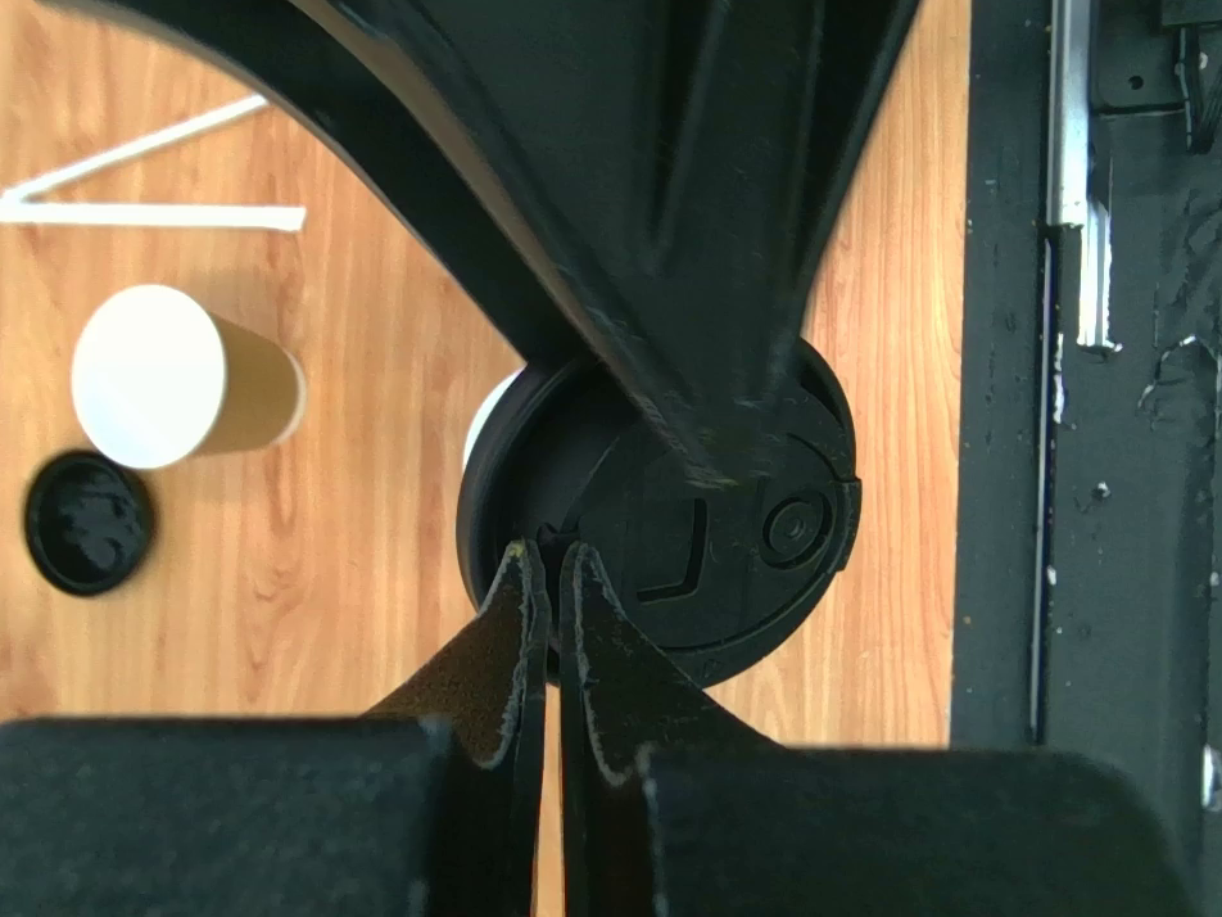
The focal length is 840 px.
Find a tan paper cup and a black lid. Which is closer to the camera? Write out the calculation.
Tan paper cup: at (186, 385), depth ≈ 39.6 cm
Black lid: at (90, 520), depth ≈ 51.7 cm
Depths: 39.6 < 51.7
Closer: tan paper cup
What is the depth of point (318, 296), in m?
0.480
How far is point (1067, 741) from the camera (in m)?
0.371
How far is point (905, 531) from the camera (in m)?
0.392
